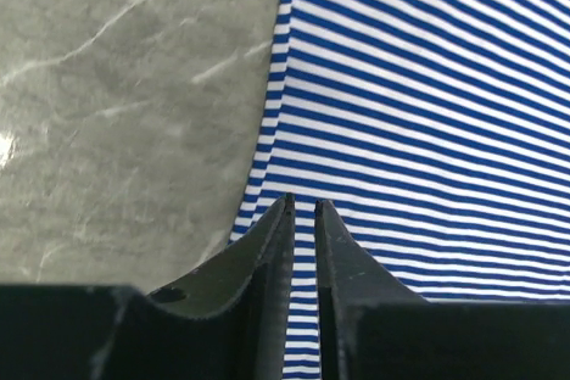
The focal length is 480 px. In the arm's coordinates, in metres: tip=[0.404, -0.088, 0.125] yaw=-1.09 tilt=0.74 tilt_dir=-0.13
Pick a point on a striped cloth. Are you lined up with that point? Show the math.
Striped cloth: pixel (486, 39)
Going straight down, the gripper lands at: (213, 130)
Error right in the picture ≈ 0.176 m
Error up in the picture ≈ 0.043 m
Picture right, in the arm's axes = (cos(yaw), sin(yaw)) = (cos(-1.09), sin(-1.09)) = (0.462, -0.887)
Picture up, in the arm's axes = (-sin(yaw), cos(yaw)) = (0.887, 0.462)
Move = error right * picture right + error up * picture up = 0.176 * (0.462, -0.887) + 0.043 * (0.887, 0.462) = (0.119, -0.136) m
Target = tip + move = (0.404, -0.088) + (0.119, -0.136) = (0.523, -0.224) m
Distance to move = sqrt(0.119^2 + (-0.136)^2) = 0.181 m
Lined up (within 0.02 m)? 0.181 >= 0.02, so no
